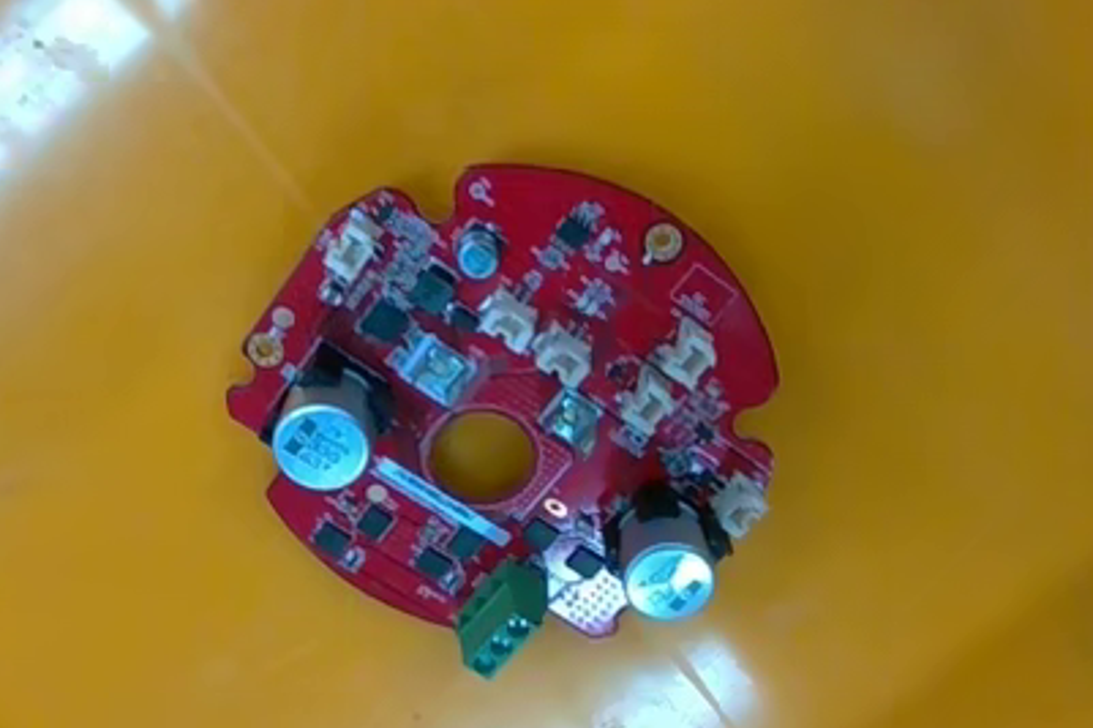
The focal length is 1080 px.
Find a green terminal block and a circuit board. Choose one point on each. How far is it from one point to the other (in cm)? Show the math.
Green terminal block: at (513, 601), depth ≈ 18.9 cm
Circuit board: at (617, 347), depth ≈ 18.1 cm
Gap in the image plane ≈ 4.8 cm
Depth gap = 18.9 - 18.1 = 0.8 cm
Total distance = sqrt(gap in the image plane^2 + depth gap^2) = sqrt(4.8^2 + 0.8^2) = 4.9 cm
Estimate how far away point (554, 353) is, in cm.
17.4
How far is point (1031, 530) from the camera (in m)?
0.211
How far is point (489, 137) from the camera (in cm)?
18.3
